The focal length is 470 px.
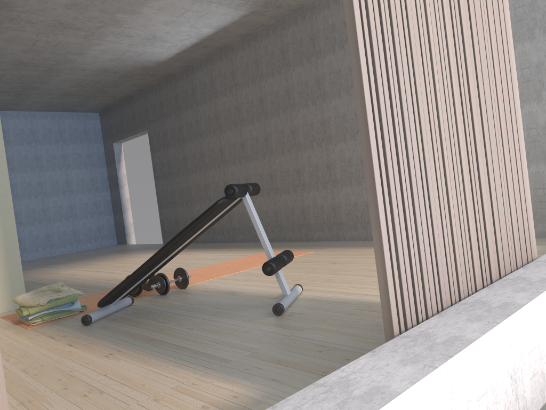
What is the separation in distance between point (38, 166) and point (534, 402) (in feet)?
30.5

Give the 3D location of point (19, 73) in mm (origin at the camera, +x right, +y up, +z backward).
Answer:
(-3537, 1834, -6597)

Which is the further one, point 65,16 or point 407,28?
point 65,16

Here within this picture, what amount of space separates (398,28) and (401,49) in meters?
0.06

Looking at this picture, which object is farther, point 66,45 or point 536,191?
point 66,45

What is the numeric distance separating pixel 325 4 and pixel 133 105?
470 cm

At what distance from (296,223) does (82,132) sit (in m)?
5.72

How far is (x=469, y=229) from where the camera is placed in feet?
5.27

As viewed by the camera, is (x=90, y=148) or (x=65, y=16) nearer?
(x=65, y=16)

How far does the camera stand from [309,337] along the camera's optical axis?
215 cm

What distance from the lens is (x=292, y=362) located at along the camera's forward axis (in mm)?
1859

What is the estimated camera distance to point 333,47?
529cm

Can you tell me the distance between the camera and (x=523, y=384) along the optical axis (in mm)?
1302

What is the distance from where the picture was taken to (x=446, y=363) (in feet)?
3.36

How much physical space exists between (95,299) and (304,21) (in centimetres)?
385

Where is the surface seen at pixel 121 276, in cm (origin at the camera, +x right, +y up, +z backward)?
(-159, -75, -497)

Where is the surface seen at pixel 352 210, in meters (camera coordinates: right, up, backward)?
(0.90, -0.06, -5.35)

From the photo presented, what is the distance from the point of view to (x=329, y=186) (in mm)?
5554

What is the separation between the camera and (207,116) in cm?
714

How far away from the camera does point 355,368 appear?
106cm

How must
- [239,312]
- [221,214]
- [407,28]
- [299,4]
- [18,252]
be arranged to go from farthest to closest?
1. [299,4]
2. [18,252]
3. [221,214]
4. [239,312]
5. [407,28]

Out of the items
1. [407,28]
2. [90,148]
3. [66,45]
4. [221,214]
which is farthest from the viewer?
[90,148]

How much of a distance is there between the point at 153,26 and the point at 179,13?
0.47 meters
